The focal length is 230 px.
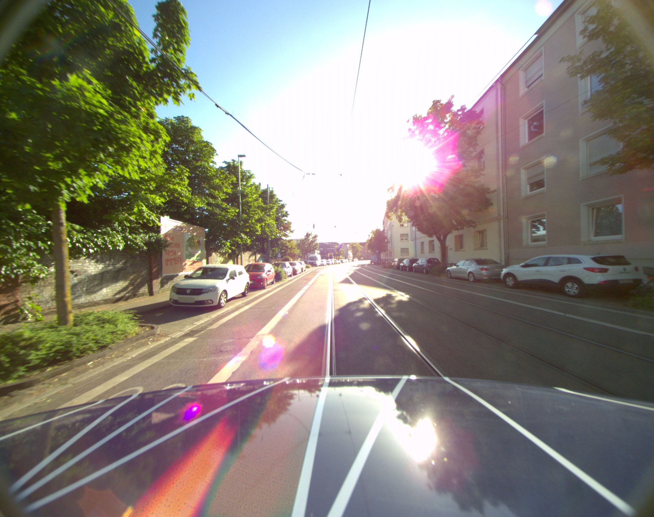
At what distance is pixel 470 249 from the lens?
20129mm

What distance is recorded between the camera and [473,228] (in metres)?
19.5

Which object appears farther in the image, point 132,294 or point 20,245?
point 132,294

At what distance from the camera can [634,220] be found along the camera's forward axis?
9269 millimetres

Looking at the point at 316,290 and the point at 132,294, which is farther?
the point at 316,290

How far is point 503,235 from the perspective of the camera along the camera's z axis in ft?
52.8

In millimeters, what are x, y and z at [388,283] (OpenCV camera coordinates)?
(3979, 1484, 15170)

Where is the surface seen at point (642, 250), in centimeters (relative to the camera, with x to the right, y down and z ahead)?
(1236, -43, 904)

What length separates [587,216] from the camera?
11058 millimetres

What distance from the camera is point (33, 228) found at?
5.89 m

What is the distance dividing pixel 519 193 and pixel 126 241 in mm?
21154

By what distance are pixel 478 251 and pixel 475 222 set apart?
99.2 inches

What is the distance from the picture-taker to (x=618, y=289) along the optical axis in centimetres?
747

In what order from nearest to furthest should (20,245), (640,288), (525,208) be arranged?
(20,245) → (640,288) → (525,208)

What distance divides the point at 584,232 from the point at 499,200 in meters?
6.07

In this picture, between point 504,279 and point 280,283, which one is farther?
point 280,283

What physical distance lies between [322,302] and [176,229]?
842cm

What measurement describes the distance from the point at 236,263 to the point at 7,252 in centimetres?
1332

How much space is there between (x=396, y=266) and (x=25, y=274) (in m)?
30.4

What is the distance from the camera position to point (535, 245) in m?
14.1

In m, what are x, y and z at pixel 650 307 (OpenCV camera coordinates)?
(8.88, 1.27, 6.33)

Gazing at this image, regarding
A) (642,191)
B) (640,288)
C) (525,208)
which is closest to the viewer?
(640,288)

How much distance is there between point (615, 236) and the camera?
1034 centimetres
